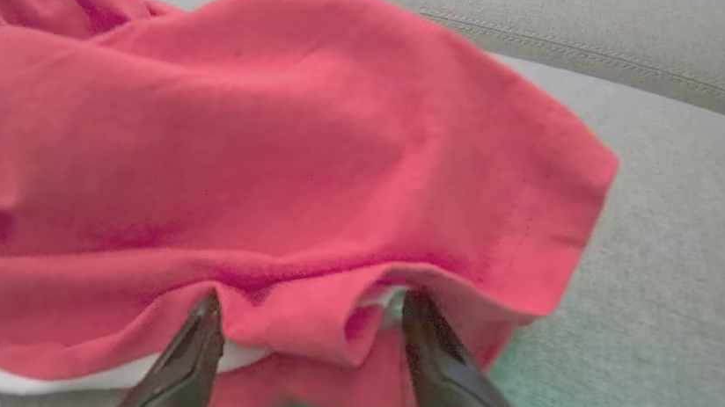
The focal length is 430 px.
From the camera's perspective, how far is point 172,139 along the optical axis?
98mm

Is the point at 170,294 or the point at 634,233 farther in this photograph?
the point at 634,233

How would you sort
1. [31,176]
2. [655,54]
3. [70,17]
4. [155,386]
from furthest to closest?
1. [655,54]
2. [70,17]
3. [31,176]
4. [155,386]

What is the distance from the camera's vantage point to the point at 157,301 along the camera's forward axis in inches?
3.79

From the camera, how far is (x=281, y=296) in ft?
0.305

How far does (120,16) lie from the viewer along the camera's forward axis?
17.5cm

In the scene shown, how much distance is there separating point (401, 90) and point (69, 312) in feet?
0.321

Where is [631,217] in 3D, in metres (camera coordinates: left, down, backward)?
(-0.101, 0.006, -0.178)

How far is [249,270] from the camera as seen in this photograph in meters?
0.100

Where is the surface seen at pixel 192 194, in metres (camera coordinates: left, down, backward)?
(0.041, -0.002, -0.103)

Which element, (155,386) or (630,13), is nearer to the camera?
(155,386)

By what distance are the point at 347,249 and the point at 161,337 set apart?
0.050m

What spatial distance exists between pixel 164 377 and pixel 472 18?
452 millimetres

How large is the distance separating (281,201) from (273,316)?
3.0 cm

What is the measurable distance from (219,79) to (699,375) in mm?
154

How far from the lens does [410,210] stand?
9.9cm

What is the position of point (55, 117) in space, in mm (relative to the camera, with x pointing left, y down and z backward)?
(69, -20, -94)

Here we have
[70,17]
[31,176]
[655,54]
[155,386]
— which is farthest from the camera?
[655,54]

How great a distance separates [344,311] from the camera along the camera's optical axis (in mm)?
82

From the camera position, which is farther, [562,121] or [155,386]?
[562,121]

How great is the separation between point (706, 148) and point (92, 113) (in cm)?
27.1

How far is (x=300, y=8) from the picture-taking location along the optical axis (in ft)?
0.342

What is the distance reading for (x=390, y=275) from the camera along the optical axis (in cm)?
9.0
